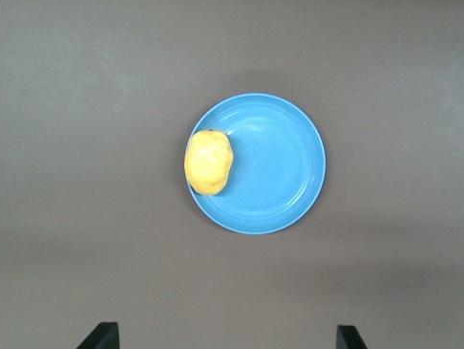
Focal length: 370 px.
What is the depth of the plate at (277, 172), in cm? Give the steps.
Actual size ≈ 19.7 cm
Edges: (252, 234), (262, 94)
Apparent size = √((262 - 252)² + (234 - 94)²) = 140 px
Distance = focal length · actual size / apparent size = 370 · 19.7 / 140 = 52.1 cm
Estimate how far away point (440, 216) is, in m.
0.55
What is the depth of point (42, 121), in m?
0.52
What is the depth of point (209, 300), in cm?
56.4
